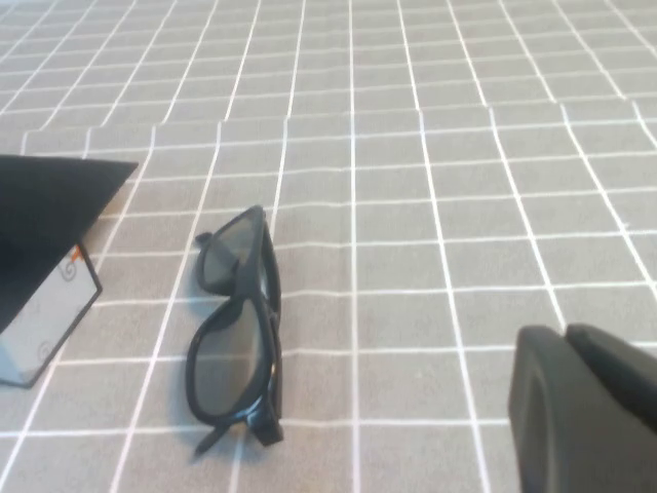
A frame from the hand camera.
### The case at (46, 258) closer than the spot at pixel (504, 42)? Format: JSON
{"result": true}

